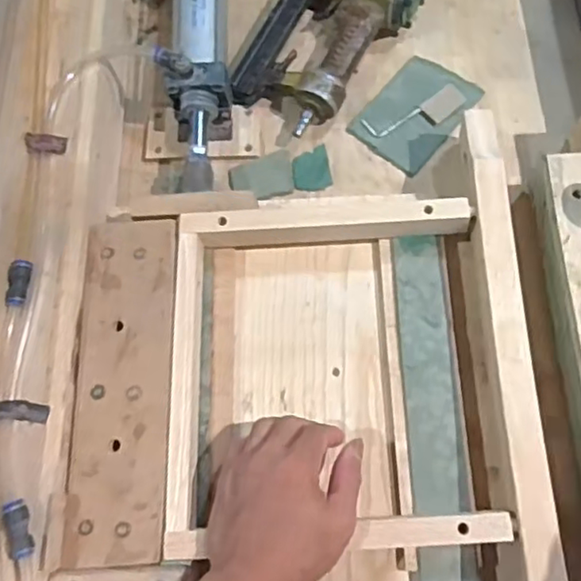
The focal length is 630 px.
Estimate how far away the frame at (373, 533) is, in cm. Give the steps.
Edges: (352, 197), (352, 548)
True span ~ 30.6 cm
Apparent span = 548 - 197 = 351 px
Depth = focal length * true span / apparent span = 630 * 30.6 / 351 = 54.9 cm
